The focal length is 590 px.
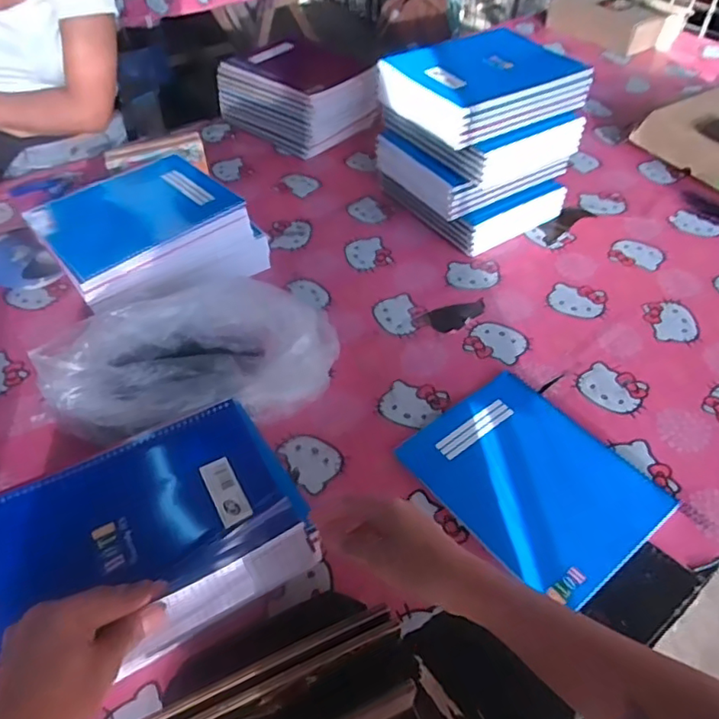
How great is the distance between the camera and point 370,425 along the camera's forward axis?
0.73 metres

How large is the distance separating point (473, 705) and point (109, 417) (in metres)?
0.47

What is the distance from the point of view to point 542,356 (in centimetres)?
81.8

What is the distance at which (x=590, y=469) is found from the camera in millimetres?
666

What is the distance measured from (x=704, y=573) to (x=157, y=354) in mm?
674

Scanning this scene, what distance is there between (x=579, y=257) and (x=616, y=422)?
1.137 feet

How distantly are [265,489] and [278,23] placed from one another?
8.255 feet

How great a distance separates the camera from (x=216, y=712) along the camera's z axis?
42.4 centimetres

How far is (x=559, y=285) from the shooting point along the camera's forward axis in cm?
92.0

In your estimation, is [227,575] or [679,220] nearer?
[227,575]

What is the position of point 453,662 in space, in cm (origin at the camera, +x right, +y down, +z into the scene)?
(8.7, 28.3, 54.8)

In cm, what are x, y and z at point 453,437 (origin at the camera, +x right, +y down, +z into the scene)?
(11.4, 9.5, 71.2)

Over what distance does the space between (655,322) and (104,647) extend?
80.7cm

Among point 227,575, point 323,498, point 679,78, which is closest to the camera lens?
point 227,575

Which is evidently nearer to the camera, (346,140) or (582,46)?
(346,140)

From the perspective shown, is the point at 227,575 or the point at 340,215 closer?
the point at 227,575

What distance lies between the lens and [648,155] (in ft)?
3.83

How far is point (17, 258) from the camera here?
2.913ft

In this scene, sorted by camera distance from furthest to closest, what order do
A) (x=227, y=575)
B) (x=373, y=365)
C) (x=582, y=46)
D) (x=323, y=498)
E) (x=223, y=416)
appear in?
(x=582, y=46), (x=373, y=365), (x=323, y=498), (x=223, y=416), (x=227, y=575)

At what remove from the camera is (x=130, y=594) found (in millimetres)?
444

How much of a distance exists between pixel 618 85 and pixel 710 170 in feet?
1.58

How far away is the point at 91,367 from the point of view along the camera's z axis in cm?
67.8

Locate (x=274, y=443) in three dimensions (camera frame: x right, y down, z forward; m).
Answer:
(-0.104, 0.102, 0.719)
